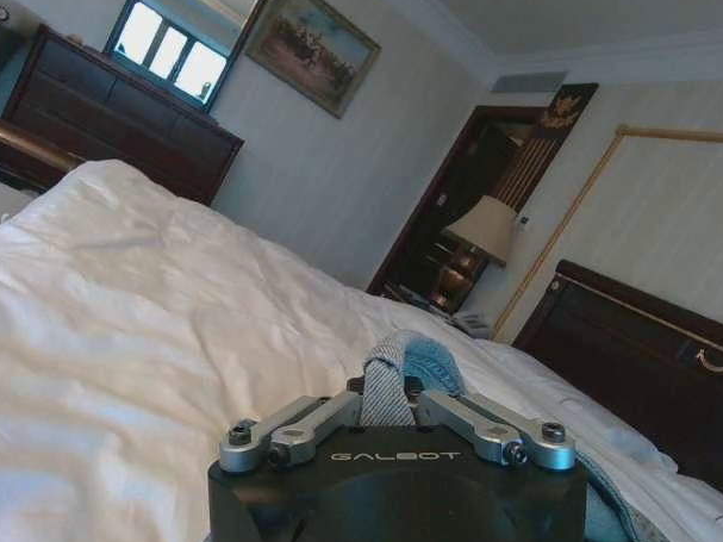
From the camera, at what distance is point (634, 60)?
280.0 centimetres

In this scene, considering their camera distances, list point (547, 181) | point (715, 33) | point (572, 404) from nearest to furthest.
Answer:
point (572, 404) < point (715, 33) < point (547, 181)

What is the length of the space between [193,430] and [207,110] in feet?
10.519

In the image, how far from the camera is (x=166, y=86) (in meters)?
3.129

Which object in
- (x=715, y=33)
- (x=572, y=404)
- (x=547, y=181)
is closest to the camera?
(x=572, y=404)

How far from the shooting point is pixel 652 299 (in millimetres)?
2053

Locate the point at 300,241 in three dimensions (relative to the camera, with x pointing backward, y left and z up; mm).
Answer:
(-3867, 502, 244)

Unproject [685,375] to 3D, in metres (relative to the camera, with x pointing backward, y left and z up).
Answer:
(-1.853, -1.282, -0.415)

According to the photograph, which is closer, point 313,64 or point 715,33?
point 715,33

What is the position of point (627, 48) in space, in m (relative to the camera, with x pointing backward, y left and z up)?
(-2.839, -1.595, 1.340)

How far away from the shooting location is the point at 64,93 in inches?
101.36

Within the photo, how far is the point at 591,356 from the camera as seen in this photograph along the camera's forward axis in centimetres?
220.0

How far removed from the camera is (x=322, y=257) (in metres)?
3.987

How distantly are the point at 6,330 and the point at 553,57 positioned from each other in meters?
3.760

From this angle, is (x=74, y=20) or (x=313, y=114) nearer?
(x=74, y=20)

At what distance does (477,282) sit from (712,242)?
1.325 m

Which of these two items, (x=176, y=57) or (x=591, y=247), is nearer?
(x=591, y=247)

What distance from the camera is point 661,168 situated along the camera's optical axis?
92.91 inches

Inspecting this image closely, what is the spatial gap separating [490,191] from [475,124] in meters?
0.639

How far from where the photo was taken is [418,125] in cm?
391.5

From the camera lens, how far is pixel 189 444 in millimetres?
436

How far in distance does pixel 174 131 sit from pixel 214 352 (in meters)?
2.585

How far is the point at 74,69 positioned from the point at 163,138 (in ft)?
1.833
